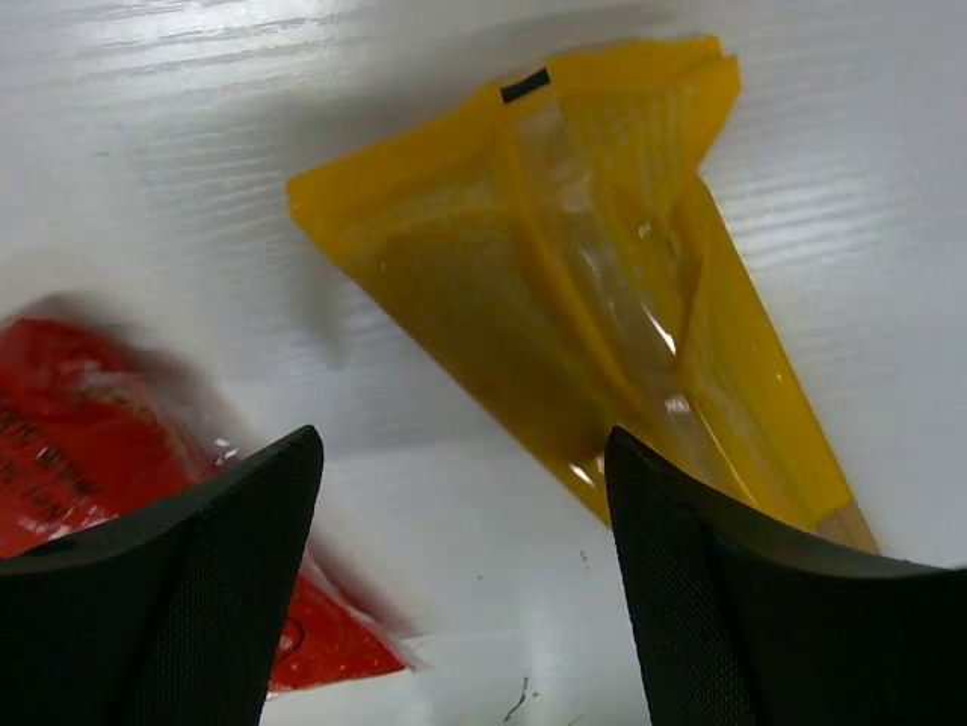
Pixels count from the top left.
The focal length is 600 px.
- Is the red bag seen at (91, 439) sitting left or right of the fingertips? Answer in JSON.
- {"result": "left"}
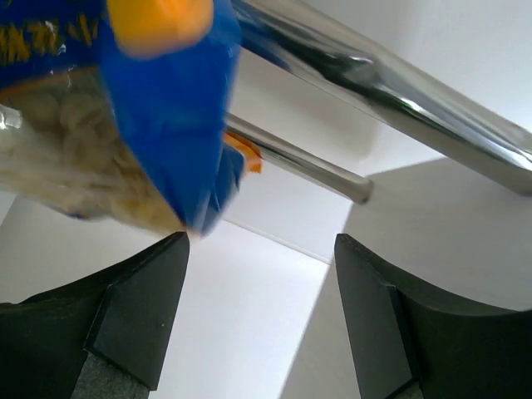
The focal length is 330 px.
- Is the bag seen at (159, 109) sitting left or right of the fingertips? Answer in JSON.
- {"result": "left"}
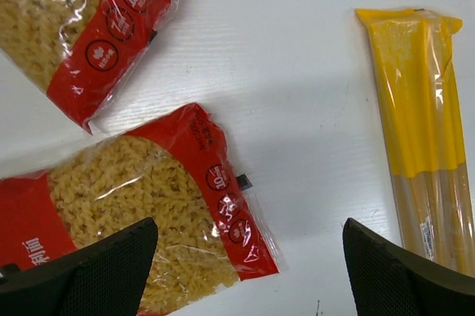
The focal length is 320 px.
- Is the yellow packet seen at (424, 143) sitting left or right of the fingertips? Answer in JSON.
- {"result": "right"}
